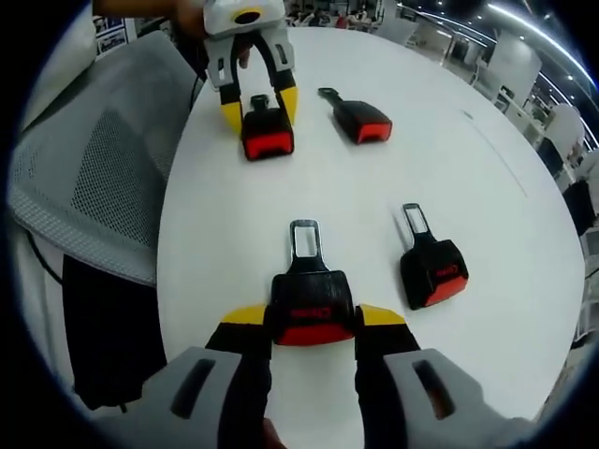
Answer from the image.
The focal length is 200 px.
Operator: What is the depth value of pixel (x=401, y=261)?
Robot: 14.9 cm.
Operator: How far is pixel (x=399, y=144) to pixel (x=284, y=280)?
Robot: 22.9 cm.
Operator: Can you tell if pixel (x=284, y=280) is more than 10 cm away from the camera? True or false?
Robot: True.
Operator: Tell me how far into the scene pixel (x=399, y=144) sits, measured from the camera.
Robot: 23.3 cm.
